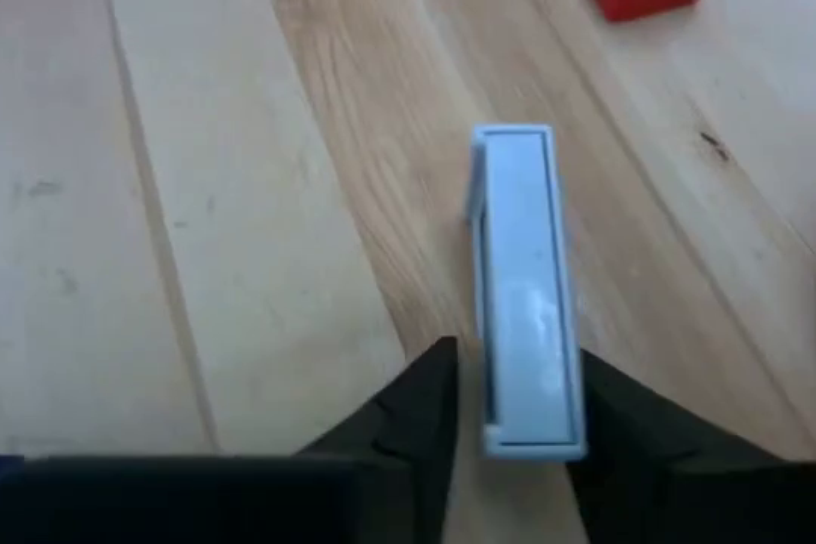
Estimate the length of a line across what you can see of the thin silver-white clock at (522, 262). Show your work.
Physical size ~ 6.1 cm
Edge pixels: (513, 124), (536, 460)
Apparent size = sqrt((536 - 513)**2 + (460 - 124)**2) = 337 px
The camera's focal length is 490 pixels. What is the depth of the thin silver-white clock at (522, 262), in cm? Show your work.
Distance = focal length * physical size / apparent size = 490 * 6.1 / 337 = 8.9 cm
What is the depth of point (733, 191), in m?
0.134
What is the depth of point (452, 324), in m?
0.117
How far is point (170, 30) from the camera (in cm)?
14.3
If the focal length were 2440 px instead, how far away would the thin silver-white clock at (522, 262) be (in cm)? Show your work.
Distance = focal length * physical size / apparent size = 2440 * 6.1 / 337 = 44.2 cm
